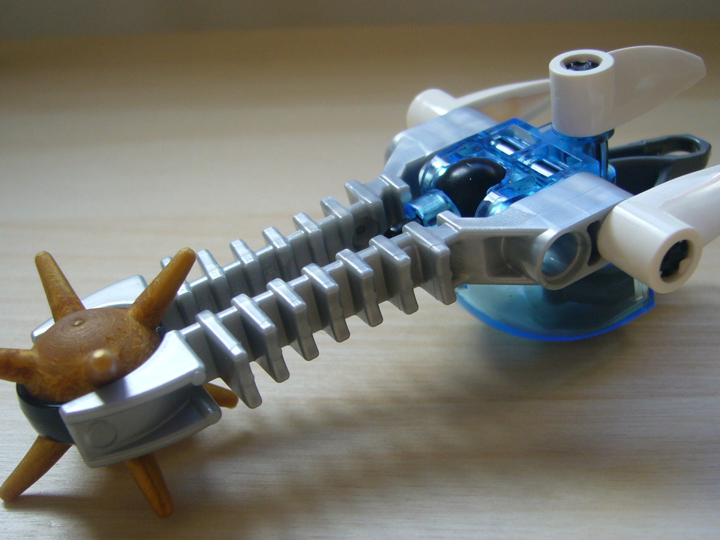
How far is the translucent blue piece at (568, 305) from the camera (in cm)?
11.8
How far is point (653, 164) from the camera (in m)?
0.11
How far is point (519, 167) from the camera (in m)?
0.10
